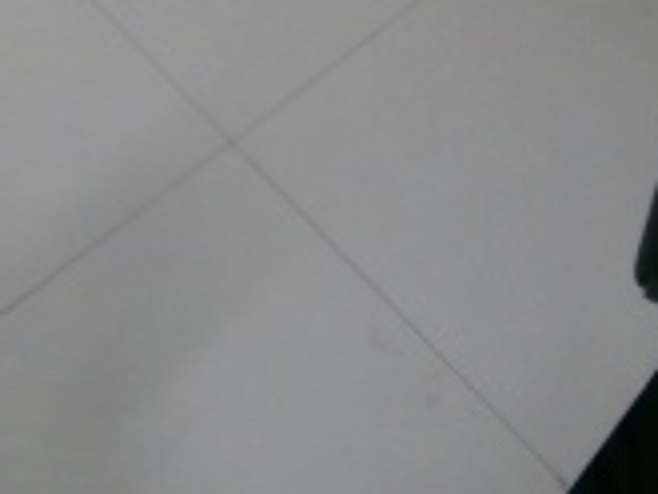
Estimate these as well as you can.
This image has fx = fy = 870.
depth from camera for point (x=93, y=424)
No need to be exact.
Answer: 17 cm
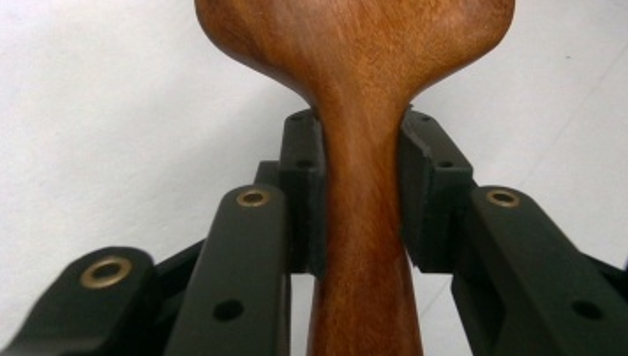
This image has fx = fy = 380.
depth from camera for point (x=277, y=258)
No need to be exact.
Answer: 6 cm
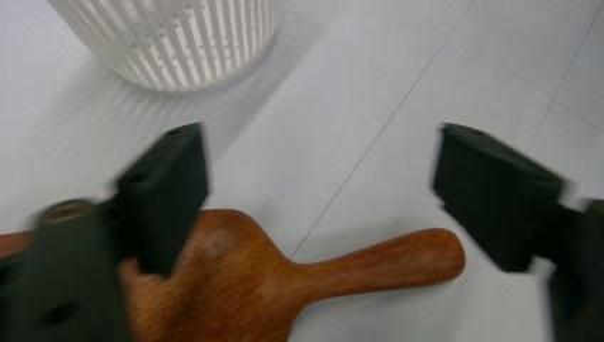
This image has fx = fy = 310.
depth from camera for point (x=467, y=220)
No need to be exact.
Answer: 9 cm
